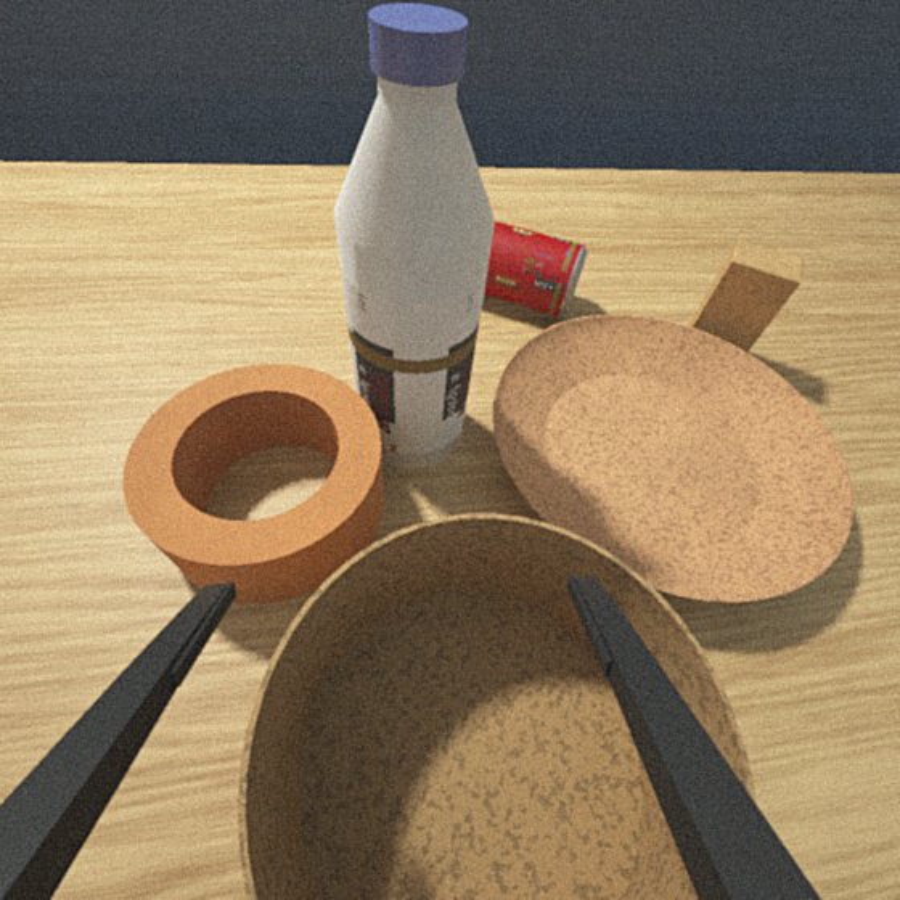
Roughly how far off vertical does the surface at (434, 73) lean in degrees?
0 deg
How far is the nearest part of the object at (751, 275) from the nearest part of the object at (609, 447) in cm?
1.0 cm
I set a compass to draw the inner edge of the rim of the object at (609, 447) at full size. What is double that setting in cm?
20.4 cm
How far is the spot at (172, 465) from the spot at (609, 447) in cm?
24.2 cm
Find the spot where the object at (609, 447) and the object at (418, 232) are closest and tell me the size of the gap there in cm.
1.5 cm
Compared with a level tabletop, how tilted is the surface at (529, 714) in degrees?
0 deg
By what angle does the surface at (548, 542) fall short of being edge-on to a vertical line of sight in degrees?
0 deg
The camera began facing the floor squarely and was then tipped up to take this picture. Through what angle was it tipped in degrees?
36 deg
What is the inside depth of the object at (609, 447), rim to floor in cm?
2.4 cm
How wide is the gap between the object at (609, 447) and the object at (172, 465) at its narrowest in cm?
6.4 cm
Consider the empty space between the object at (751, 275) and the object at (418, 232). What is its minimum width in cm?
18.5 cm
